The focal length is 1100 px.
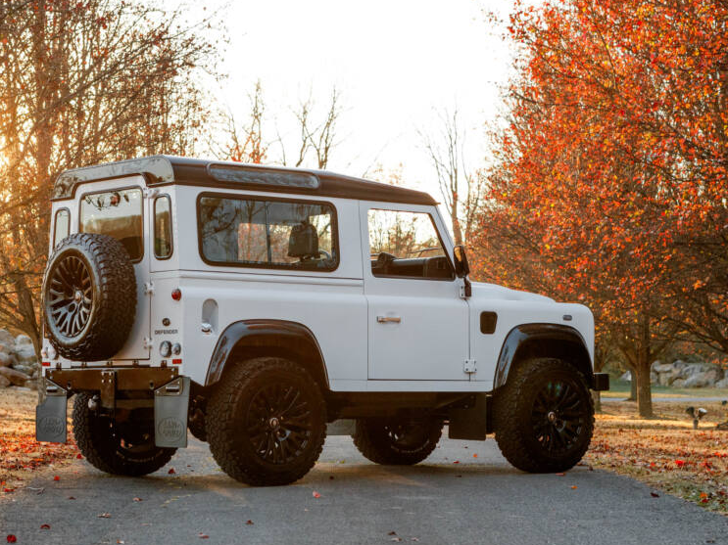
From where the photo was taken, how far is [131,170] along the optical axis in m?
9.49

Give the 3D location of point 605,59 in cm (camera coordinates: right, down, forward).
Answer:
(362, -321, 1671)

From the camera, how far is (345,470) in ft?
37.7

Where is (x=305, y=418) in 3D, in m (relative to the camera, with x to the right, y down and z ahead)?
(-0.52, 1.29, 9.61)

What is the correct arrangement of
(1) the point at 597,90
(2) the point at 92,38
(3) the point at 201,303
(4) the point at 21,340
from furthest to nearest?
(4) the point at 21,340
(2) the point at 92,38
(1) the point at 597,90
(3) the point at 201,303

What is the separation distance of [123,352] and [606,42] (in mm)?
11091

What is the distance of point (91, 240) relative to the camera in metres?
9.03

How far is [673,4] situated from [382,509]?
871 centimetres

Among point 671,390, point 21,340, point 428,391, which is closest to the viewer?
point 428,391

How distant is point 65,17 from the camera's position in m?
15.9

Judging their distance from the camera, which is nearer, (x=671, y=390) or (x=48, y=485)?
(x=48, y=485)

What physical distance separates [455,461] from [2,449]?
18.2 feet

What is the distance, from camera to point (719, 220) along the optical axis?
50.3 feet

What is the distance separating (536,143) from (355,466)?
10744 mm

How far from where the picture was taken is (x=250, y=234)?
9.56m

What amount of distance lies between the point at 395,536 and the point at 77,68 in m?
14.5

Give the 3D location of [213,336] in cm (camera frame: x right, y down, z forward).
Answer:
(-125, 53, 901)

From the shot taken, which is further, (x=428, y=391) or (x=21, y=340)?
(x=21, y=340)

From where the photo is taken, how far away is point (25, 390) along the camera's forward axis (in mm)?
28995

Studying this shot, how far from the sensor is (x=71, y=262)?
922 centimetres

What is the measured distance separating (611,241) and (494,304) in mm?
5163

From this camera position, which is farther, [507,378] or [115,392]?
[507,378]

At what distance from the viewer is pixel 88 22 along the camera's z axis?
1817 centimetres
